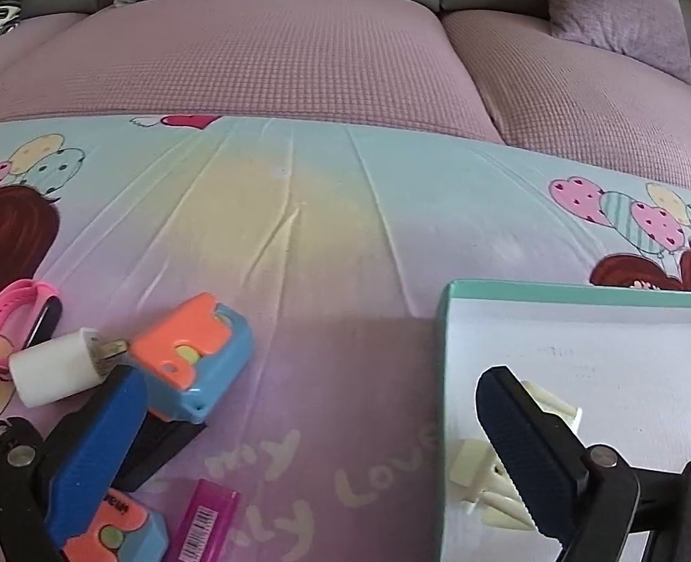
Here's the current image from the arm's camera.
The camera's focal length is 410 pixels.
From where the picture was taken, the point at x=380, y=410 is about 18.3 centimetres away.
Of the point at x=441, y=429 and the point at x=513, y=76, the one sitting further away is the point at x=513, y=76.
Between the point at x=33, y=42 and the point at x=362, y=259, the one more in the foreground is the point at x=362, y=259.
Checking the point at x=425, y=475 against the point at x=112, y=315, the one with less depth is the point at x=425, y=475.
